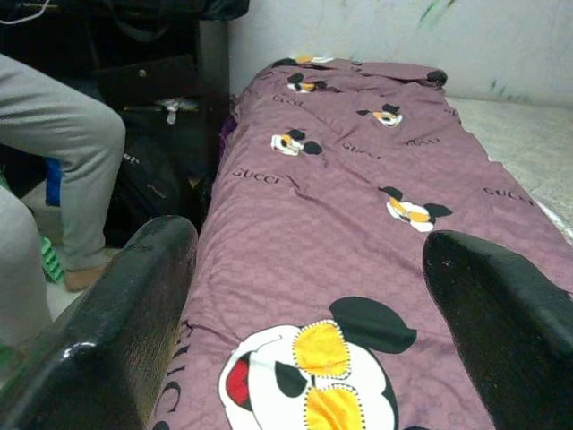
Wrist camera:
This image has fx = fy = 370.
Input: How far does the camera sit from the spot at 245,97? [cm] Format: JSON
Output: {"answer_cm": 119.2}
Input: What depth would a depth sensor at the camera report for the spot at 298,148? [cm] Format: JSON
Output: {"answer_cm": 87.1}
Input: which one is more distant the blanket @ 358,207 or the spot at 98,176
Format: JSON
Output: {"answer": "spot at 98,176"}
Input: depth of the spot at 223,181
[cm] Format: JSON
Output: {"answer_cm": 77.5}
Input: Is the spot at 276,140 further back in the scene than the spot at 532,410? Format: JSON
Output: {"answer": true}
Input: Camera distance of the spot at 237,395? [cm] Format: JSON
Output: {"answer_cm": 39.6}
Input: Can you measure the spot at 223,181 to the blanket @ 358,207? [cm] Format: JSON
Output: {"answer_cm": 28.9}
